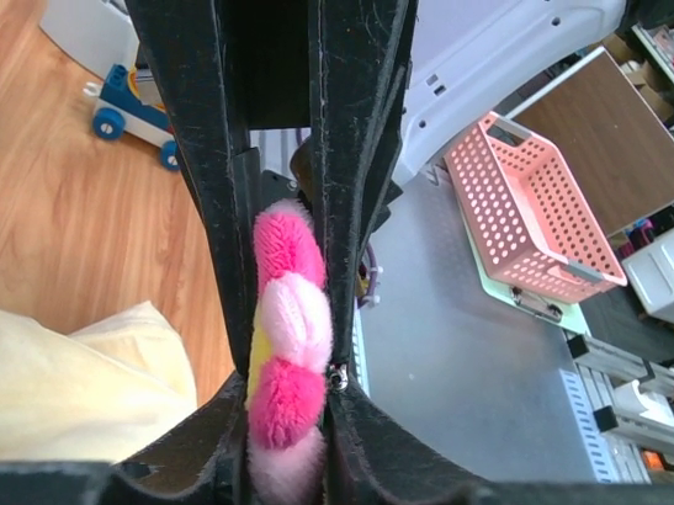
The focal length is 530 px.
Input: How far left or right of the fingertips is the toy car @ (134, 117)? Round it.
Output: 15 centimetres left
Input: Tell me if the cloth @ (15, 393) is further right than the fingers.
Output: nope
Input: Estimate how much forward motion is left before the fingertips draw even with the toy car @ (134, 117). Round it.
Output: 35 centimetres
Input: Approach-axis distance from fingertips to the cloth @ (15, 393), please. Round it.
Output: 5 centimetres
